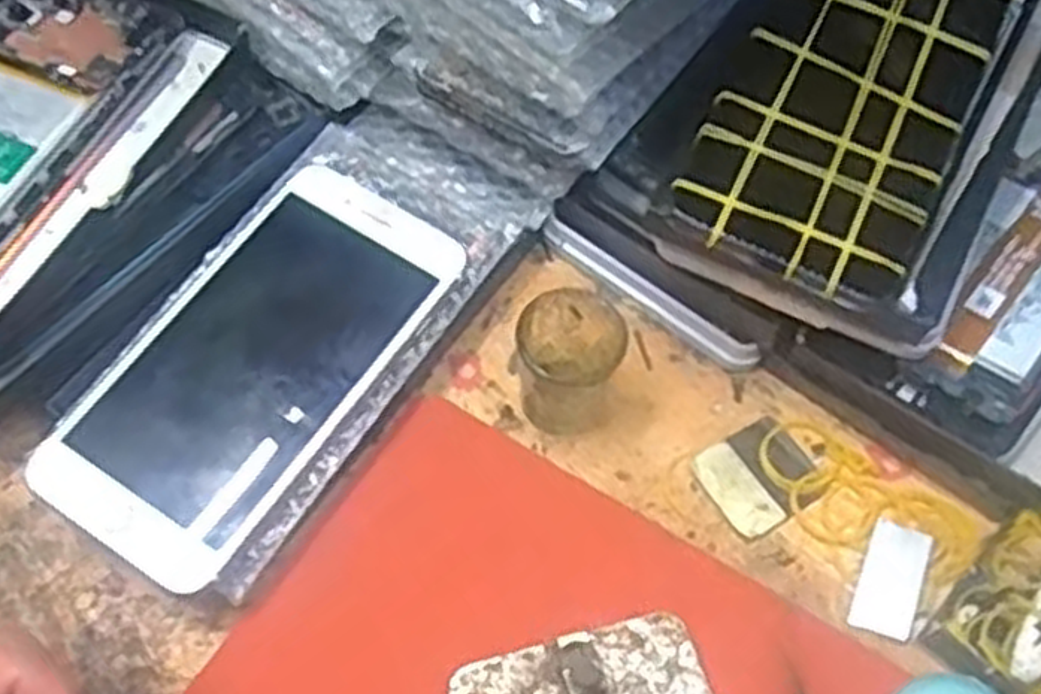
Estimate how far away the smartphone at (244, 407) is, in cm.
37.4
